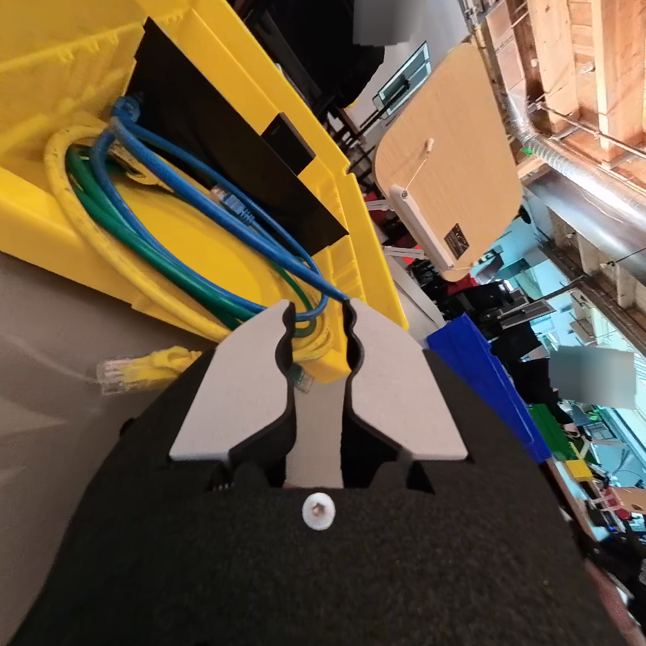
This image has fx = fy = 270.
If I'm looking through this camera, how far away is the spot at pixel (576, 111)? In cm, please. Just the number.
455.9

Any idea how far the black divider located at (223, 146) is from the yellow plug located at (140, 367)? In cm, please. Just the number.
18.7

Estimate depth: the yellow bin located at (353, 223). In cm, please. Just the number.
29.0

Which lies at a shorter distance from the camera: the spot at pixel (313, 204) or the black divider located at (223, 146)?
black divider located at (223, 146)

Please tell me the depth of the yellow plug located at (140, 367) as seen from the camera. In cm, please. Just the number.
10.1

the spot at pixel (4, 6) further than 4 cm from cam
yes

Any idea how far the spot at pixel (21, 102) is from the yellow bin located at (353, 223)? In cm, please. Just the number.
23.8

